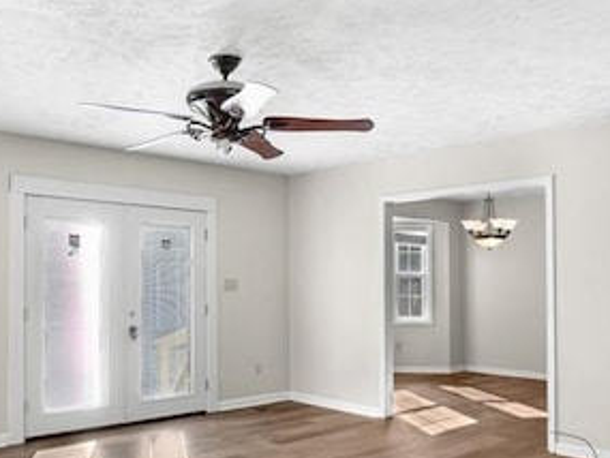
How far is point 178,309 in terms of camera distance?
21.3 ft

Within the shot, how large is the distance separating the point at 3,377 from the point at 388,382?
144 inches

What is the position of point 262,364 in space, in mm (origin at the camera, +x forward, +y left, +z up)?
(7218, 494, -1538)

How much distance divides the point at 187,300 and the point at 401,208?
4128 mm

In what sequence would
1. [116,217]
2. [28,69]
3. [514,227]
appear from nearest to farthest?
[28,69] → [116,217] → [514,227]

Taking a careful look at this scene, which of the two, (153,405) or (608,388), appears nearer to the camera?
(608,388)

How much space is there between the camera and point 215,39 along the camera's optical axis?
344 cm

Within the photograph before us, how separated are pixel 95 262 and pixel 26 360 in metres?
1.07

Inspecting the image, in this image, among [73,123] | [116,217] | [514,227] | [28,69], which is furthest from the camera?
[514,227]

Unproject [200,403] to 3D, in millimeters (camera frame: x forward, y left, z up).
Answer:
(6560, 1092, -1809)

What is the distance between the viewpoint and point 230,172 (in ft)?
23.1

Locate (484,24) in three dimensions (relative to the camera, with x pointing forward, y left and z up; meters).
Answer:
(3.38, -0.87, 0.99)

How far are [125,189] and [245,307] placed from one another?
74.8 inches

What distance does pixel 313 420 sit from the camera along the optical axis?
6.34m

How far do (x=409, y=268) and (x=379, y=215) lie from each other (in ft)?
11.2

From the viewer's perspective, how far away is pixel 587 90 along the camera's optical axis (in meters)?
4.50

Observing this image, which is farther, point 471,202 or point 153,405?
point 471,202

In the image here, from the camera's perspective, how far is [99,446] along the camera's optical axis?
17.0 feet

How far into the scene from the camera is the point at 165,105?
181 inches

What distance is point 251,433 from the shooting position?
18.8 feet

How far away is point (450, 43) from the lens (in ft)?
11.9

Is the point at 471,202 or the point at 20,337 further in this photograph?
the point at 471,202

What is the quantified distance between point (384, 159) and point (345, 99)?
2205 millimetres
